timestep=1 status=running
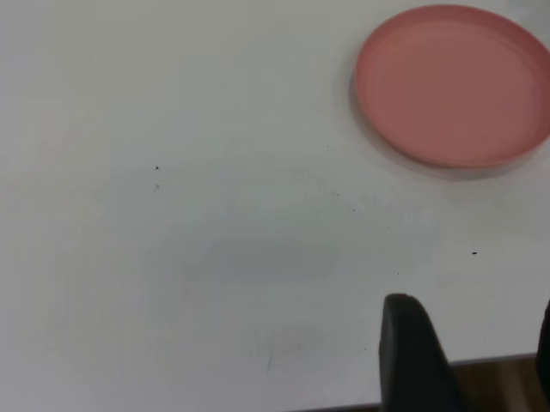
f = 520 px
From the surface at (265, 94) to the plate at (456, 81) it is nineteen centimetres.
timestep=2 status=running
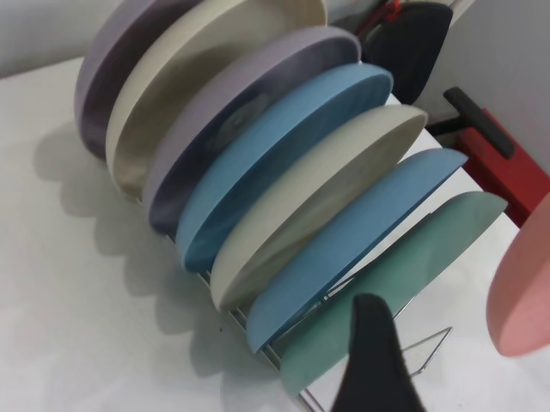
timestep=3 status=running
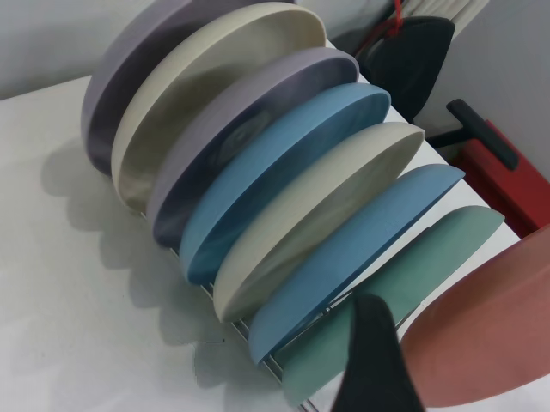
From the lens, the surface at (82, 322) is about forty centimetres away.
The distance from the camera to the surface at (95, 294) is forty-two centimetres.
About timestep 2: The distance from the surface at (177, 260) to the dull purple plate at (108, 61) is eighteen centimetres.
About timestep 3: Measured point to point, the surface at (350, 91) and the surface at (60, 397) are twenty-nine centimetres apart.
